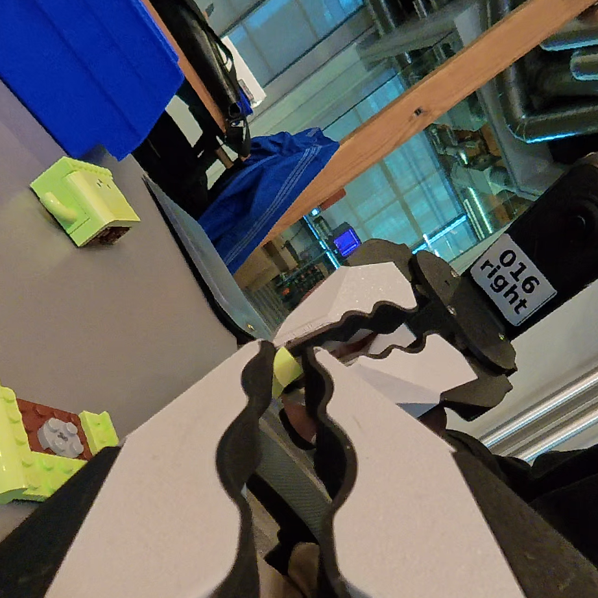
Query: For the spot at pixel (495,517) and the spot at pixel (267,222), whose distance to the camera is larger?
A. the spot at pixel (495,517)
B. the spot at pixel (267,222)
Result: B. the spot at pixel (267,222)
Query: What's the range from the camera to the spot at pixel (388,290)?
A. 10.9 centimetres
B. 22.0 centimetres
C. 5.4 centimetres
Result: B. 22.0 centimetres
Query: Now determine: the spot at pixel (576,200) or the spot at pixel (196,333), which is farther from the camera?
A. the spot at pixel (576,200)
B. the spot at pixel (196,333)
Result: B. the spot at pixel (196,333)
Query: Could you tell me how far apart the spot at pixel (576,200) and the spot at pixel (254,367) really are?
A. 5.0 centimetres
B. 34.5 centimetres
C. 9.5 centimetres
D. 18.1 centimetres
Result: D. 18.1 centimetres
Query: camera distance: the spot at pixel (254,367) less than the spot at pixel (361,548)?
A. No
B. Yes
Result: A. No
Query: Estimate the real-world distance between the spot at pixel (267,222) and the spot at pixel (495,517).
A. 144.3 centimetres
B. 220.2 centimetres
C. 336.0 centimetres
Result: B. 220.2 centimetres
